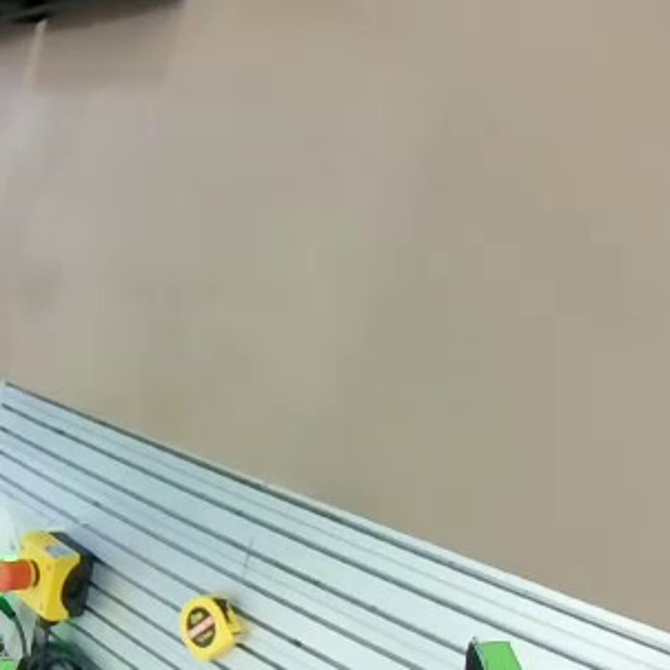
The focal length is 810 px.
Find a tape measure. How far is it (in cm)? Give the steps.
Position in the image: (214, 626)
Endpoints: (190, 601), (227, 651)
Size in pixels = sqrt((227 - 190)**2 + (651 - 601)**2) = 62 px
Physical size ~ 6.1 cm
Depth = focal length * physical size / size in pixels = 810 * 6.1 / 62 = 79.7 cm
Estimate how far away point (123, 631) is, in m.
0.86
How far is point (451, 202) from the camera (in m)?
0.46
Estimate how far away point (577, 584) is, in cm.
40.7
